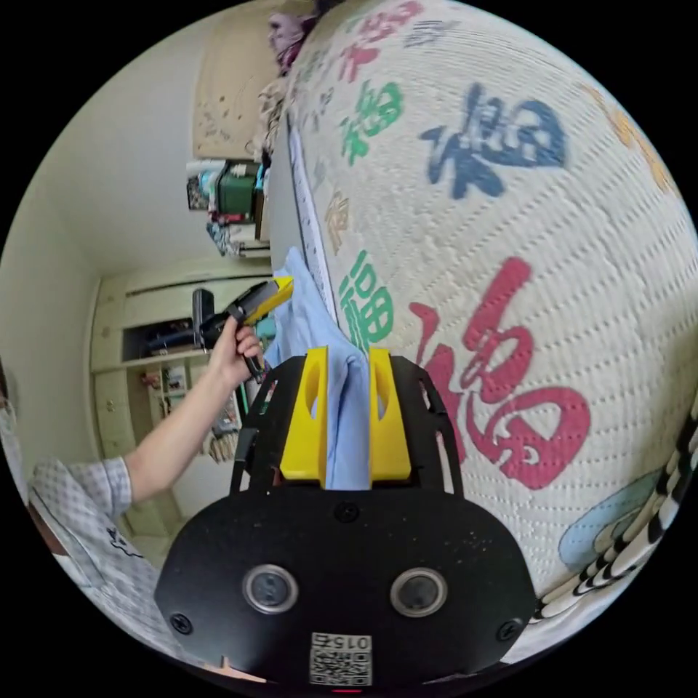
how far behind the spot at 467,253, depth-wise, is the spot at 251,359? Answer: Around 8.8 in
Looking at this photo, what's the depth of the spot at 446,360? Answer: Around 5.7 in
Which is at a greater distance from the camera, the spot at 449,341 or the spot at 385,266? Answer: The spot at 385,266
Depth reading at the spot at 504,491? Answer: Around 4.0 in
